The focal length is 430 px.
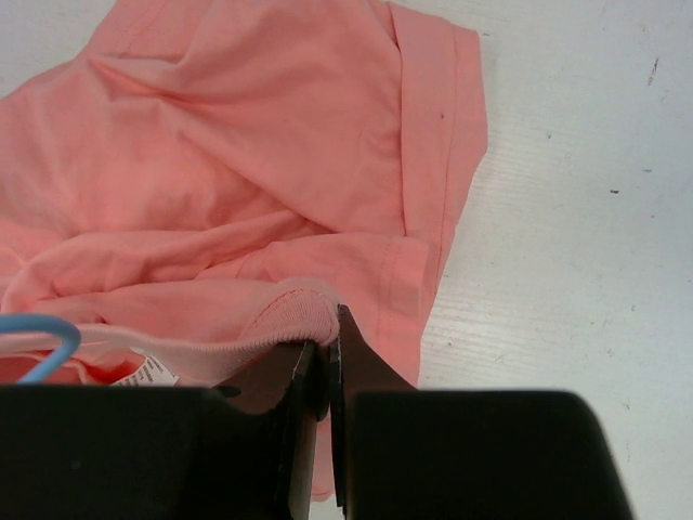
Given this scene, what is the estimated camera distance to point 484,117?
23.6cm

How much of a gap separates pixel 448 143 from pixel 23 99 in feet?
0.798

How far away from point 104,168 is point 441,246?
206 mm

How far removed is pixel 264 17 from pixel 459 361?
9.01 inches

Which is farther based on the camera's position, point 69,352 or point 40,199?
point 40,199

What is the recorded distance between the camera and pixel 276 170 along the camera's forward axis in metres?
0.244

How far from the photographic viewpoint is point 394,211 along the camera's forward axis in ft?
0.818

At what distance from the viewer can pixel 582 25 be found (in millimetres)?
236

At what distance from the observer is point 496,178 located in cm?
25.4

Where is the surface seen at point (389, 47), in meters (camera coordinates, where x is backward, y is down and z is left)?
(-0.220, -0.114, -0.022)

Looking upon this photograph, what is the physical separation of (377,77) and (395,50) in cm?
1.6

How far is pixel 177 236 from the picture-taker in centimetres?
25.4

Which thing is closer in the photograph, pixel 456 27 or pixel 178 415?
pixel 178 415

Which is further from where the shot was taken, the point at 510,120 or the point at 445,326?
the point at 445,326

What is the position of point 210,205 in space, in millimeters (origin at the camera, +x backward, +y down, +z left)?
(-259, -37, 83)

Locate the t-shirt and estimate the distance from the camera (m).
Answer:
(271, 163), 0.243 m

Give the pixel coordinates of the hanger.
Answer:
(67,338)

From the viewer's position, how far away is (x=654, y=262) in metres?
0.256

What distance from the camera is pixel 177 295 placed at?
0.235 metres
